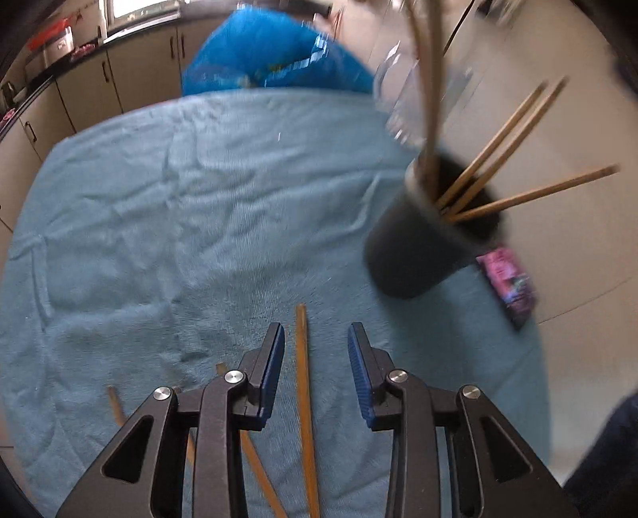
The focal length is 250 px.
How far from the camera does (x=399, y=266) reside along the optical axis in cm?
17.2

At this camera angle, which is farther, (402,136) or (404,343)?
(402,136)

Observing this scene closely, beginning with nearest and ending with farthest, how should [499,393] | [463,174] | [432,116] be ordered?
[432,116]
[463,174]
[499,393]

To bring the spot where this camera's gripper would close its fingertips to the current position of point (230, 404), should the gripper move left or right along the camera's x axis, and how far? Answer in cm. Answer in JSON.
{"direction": "left", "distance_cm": 2.7}

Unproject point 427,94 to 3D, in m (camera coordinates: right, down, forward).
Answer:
(0.065, -0.102, 0.107)

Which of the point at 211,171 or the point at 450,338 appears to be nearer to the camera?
the point at 450,338

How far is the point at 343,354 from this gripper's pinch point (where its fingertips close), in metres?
0.061

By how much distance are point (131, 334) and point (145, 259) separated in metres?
0.065

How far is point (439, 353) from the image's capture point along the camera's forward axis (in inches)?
7.55

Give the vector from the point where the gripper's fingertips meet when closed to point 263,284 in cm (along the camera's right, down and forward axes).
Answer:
(-4.2, -2.1, 5.8)

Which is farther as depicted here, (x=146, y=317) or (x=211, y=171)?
(x=211, y=171)

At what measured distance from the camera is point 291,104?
303mm

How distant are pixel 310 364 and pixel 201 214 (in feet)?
0.522

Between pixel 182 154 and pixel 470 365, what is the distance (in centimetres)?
38.0

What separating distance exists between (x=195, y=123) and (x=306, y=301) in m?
0.272

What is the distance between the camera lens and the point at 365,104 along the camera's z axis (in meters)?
0.346

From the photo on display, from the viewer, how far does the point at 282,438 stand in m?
0.142

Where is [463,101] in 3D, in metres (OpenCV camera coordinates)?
(0.314, -0.354, 0.365)

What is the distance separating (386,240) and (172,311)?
170 millimetres

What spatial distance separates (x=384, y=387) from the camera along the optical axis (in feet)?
0.243

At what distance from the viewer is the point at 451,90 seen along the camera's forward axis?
22.6 centimetres

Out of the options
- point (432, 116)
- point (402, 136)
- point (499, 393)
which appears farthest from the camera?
point (402, 136)

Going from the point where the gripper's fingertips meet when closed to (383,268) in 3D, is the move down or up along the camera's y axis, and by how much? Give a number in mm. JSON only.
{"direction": "up", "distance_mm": 34}

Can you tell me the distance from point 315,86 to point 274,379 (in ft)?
1.554

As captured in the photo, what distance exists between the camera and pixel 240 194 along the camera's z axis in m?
0.219

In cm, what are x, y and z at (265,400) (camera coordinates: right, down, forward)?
(-1.7, 4.5, 7.2)

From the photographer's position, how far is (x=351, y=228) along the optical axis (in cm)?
22.6
